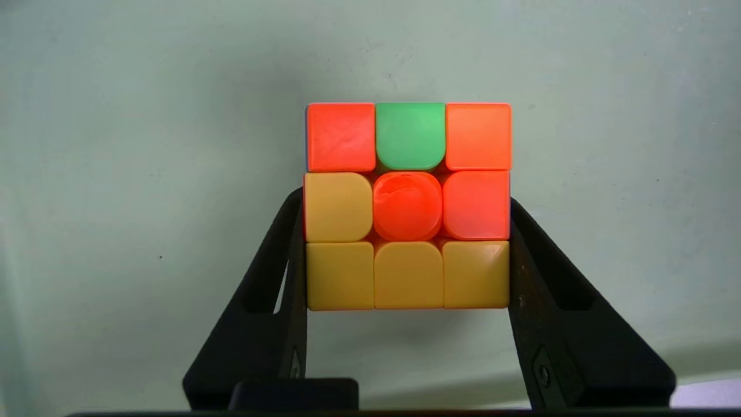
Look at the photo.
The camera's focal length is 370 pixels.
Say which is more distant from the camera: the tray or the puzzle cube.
tray
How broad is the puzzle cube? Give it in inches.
0.8
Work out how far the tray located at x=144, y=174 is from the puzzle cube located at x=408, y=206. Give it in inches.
5.3
